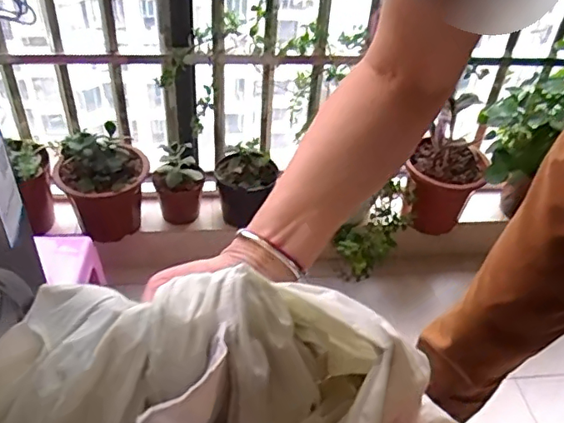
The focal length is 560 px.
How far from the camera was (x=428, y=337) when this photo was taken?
72.8 centimetres

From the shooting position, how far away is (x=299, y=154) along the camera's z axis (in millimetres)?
448

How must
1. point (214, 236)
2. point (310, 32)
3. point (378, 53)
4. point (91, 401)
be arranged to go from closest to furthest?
point (91, 401)
point (378, 53)
point (310, 32)
point (214, 236)

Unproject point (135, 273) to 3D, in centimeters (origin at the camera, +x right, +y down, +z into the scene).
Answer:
(-33.0, 14.0, 126.3)

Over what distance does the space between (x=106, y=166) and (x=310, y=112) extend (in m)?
0.450

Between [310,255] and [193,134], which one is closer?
[310,255]

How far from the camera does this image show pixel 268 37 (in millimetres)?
1130

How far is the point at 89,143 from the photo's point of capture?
1084mm

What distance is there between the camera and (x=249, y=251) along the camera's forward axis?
0.430 m

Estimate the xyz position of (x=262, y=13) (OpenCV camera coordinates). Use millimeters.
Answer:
(-38, -393, 1109)

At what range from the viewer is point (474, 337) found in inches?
25.50

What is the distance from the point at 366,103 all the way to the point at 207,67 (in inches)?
29.62

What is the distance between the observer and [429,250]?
1326 millimetres

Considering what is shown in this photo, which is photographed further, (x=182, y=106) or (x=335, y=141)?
(x=182, y=106)

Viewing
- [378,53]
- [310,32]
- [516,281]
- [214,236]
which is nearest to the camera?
[378,53]

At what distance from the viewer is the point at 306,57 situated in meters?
1.158

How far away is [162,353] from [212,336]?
0.097 ft

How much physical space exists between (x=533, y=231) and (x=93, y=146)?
2.675 feet

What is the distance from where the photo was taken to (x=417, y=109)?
0.440 metres

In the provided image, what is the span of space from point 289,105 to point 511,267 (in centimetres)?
71.5

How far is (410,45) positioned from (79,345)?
295mm

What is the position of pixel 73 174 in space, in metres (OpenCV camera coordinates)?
(-0.412, -0.073, 1.106)

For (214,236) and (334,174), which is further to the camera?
(214,236)
